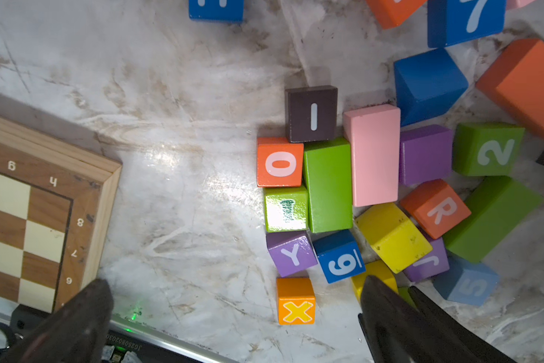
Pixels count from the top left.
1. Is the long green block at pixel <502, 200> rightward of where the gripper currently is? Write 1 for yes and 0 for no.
1
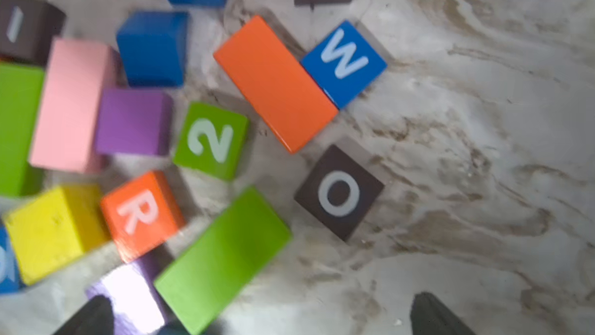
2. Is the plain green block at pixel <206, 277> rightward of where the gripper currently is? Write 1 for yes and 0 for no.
0
